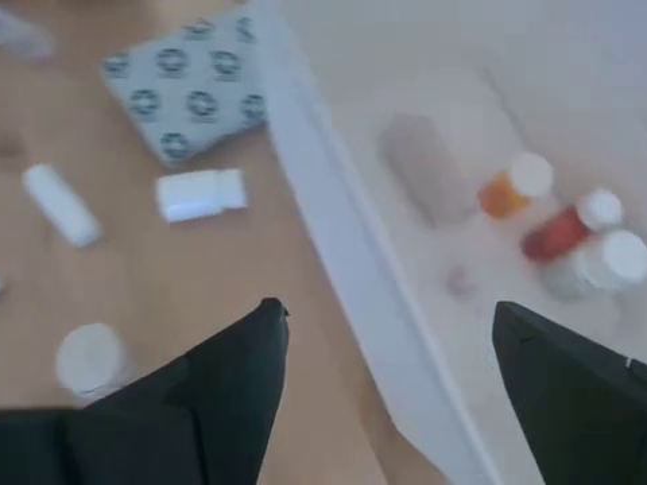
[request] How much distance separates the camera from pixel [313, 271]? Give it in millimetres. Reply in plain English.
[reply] Pixel [313, 271] appears at a camera distance of 406 millimetres.
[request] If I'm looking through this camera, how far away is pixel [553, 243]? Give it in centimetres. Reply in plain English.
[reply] The range from the camera to pixel [553, 243] is 40.4 centimetres.
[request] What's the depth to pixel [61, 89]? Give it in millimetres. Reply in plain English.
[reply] Measured from the camera, pixel [61, 89] is 432 millimetres away.
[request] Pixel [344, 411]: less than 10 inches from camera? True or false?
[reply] false
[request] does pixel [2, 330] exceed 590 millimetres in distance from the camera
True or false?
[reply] false
